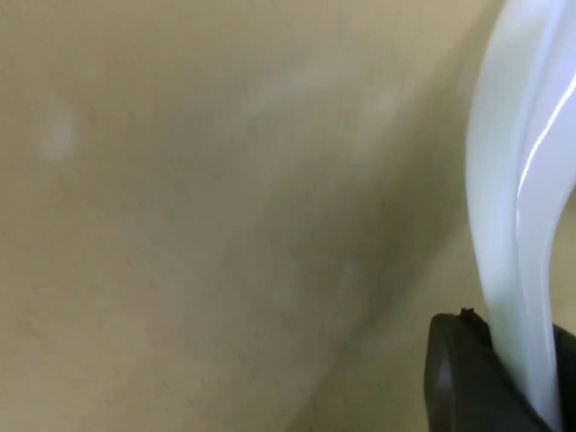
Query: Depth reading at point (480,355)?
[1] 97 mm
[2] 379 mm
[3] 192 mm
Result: [1]
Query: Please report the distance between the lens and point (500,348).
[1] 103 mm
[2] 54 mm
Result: [1]
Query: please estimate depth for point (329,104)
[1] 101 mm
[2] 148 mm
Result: [2]
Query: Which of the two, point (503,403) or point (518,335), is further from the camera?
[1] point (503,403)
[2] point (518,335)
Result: [2]
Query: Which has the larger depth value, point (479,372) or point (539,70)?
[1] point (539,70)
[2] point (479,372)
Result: [1]
